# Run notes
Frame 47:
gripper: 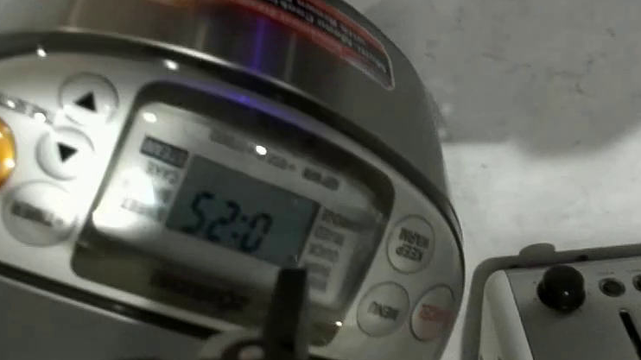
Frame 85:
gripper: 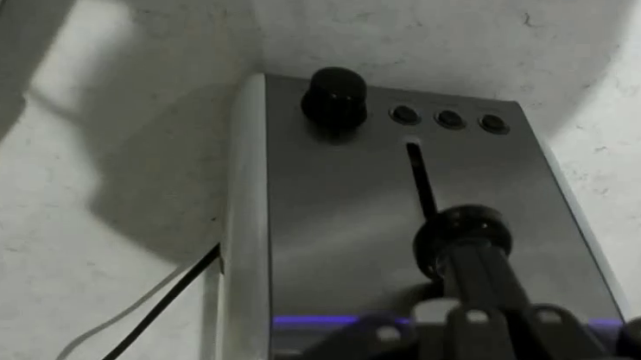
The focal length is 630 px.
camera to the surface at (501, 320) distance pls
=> I'd say 12.5 cm.
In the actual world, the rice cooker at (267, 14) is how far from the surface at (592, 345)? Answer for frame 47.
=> Approximately 28.3 cm.
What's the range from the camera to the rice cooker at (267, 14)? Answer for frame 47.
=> Around 23.1 cm.
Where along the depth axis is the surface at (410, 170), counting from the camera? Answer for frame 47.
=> It's about 21.3 cm away.
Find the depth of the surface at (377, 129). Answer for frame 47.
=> It's 21.6 cm away.
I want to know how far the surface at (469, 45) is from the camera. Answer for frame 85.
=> Roughly 32.9 cm from the viewpoint.
